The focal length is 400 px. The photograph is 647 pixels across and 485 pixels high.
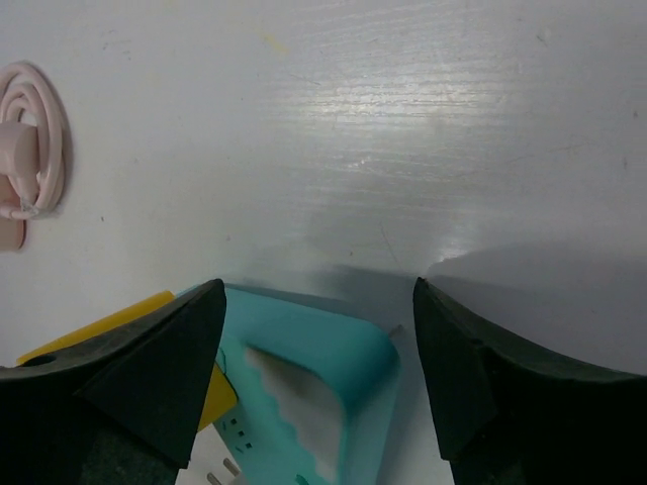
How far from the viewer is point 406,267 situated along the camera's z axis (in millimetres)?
152

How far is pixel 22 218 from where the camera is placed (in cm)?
31.0

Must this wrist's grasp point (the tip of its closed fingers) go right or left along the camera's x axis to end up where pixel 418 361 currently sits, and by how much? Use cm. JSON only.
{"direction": "right", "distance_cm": 4.0}

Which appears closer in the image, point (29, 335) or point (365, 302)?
point (365, 302)

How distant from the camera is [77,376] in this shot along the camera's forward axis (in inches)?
2.58

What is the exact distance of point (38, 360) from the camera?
0.249 feet

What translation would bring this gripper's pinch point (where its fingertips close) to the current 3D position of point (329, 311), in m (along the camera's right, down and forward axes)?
(0.004, 0.013, 0.030)

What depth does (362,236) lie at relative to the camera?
160mm

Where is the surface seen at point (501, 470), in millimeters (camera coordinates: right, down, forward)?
(33, 44, 75)

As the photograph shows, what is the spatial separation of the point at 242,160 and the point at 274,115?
29 mm

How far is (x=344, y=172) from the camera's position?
157mm

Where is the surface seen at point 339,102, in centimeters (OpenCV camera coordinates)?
(0.3, -5.3, 15.1)

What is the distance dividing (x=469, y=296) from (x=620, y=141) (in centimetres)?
6.5

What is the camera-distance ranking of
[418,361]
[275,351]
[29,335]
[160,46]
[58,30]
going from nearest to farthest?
[275,351]
[418,361]
[160,46]
[58,30]
[29,335]

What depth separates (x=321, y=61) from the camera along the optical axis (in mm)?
151

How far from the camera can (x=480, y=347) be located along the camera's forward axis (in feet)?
0.28

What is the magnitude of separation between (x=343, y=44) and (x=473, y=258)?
90 mm

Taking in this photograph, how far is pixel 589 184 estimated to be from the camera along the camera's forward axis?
0.373 feet

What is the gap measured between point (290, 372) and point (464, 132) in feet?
0.32

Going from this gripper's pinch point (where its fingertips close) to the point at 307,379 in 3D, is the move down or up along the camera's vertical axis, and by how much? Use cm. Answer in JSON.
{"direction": "down", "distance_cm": 2.7}

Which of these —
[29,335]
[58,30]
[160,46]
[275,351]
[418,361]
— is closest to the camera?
[275,351]

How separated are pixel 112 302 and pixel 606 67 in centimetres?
31.2

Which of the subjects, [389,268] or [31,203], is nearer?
[389,268]

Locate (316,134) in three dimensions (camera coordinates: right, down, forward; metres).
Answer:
(-0.006, -0.043, 0.160)

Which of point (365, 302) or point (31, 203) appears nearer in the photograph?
point (365, 302)

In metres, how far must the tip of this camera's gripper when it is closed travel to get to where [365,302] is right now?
0.03

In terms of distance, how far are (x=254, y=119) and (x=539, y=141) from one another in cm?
11.5
